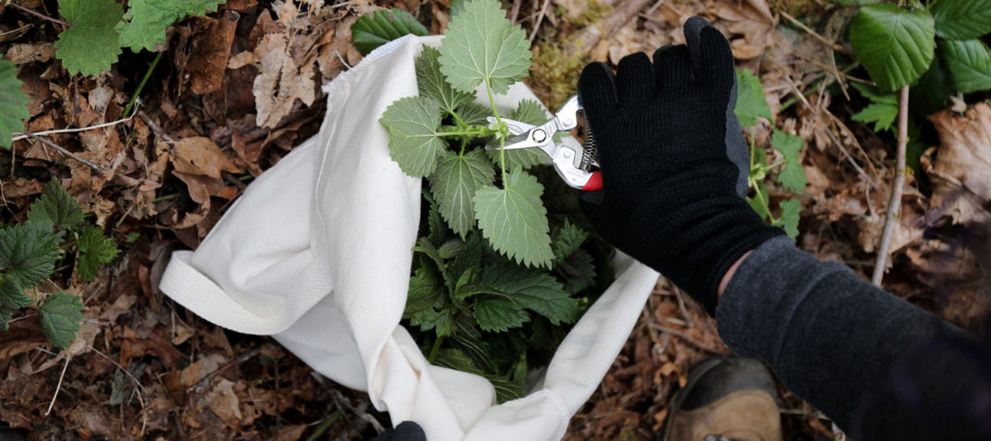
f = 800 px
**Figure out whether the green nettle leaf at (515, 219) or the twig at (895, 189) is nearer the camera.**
The green nettle leaf is closer.

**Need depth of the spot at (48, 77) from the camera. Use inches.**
I'd estimate 23.8 in.

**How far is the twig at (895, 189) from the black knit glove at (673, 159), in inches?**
Around 13.8 in.

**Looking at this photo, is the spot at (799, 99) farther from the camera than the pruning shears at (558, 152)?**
yes

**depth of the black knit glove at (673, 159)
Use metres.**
That's 0.527 m.

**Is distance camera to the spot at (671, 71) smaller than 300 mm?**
no

